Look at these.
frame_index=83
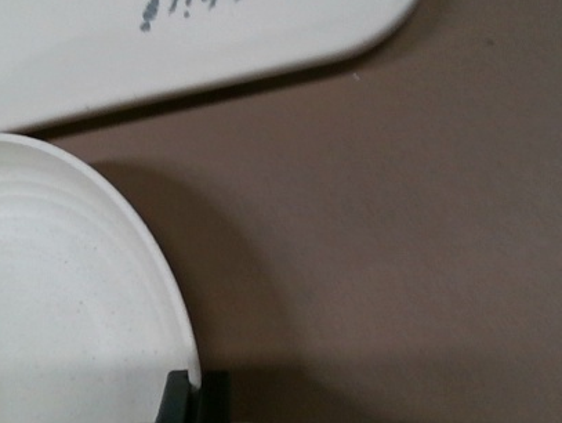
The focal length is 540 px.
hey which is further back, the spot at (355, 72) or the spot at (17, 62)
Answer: spot at (17, 62)
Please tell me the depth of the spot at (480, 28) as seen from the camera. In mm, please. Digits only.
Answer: 177
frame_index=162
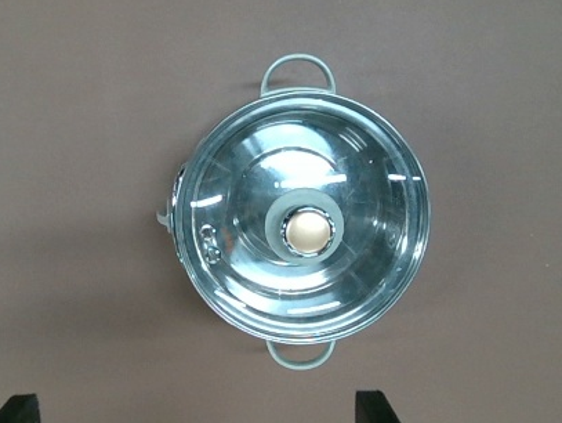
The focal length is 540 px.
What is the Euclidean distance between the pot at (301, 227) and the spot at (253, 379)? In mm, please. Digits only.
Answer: 286
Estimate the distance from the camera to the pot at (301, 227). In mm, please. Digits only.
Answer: 460
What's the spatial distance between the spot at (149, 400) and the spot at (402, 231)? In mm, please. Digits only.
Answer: 375
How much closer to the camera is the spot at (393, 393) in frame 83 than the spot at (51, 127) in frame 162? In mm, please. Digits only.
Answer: 439
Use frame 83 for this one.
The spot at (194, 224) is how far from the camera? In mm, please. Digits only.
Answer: 196
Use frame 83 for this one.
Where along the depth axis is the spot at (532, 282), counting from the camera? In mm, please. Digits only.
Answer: 158
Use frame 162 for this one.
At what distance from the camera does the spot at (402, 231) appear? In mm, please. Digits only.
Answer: 540
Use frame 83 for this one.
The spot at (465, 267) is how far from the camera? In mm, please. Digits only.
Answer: 165
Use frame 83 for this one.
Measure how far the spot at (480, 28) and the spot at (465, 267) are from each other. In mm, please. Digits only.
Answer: 77
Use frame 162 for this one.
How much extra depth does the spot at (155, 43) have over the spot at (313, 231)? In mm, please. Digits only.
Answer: 140
